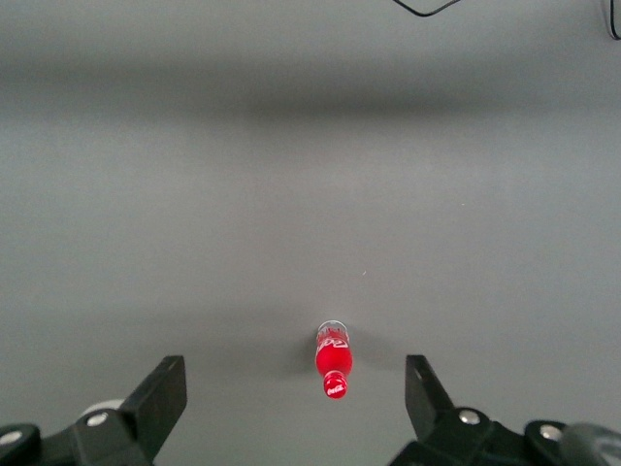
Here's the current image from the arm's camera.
Q1. Please determine how far apart the surface at (x=232, y=105) and the bottle located at (x=333, y=359) are. Reply in plain English.
A1. Straight line: 42.1 cm.

Q2. Please compute the straight-line distance between the surface at (x=227, y=165) and the surface at (x=223, y=298). Reply in plain English.
A2. Approximately 21.8 cm.

Q3. Give me the range from the camera to the bottle located at (x=333, y=359). Reply in plain English.
A3. Its depth is about 55.2 cm.

Q4. Need depth of the surface at (x=214, y=101) from the camera. Reply in plain English.
A4. Close to 61.5 cm.

